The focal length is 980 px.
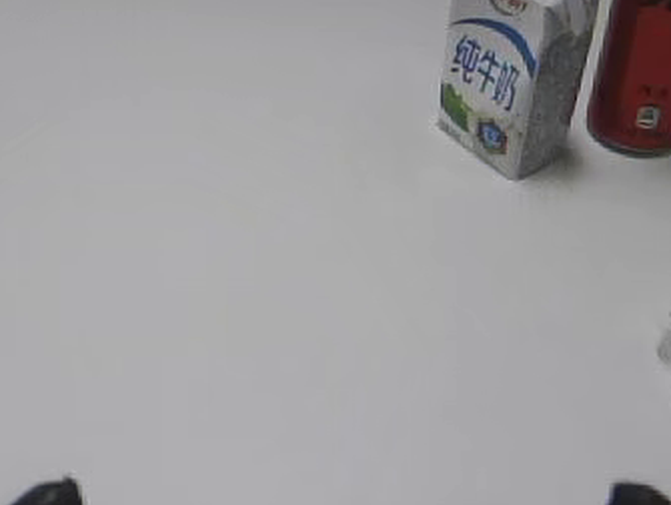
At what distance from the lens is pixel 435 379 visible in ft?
1.402

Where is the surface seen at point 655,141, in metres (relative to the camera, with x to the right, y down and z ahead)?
(0.170, -0.059, 0.531)

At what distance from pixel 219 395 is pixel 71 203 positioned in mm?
150

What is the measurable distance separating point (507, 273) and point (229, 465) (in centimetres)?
16.9

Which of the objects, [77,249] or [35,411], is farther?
[77,249]

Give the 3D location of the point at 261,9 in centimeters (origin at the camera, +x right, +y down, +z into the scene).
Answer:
(-4.8, -15.7, 64.3)

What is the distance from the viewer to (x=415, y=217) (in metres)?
0.503

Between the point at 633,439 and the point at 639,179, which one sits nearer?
the point at 633,439

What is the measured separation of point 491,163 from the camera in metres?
0.530

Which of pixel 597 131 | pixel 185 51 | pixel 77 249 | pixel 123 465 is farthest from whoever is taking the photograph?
pixel 185 51

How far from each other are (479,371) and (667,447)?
0.272ft

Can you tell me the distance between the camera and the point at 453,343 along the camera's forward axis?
44.3 cm

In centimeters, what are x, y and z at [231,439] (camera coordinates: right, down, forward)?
(-4.3, 7.8, 40.3)

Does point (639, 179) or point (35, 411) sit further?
point (639, 179)

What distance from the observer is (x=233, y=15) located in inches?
25.07

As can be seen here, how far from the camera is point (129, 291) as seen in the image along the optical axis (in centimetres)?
46.3

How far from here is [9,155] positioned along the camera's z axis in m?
0.534

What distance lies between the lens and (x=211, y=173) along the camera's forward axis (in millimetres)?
525

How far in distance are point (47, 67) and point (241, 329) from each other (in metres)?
0.244

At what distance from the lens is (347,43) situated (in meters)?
0.615

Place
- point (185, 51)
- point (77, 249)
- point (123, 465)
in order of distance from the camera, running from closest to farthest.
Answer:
point (123, 465) < point (77, 249) < point (185, 51)

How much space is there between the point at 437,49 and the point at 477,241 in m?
0.170

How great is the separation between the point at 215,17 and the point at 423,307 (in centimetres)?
27.5
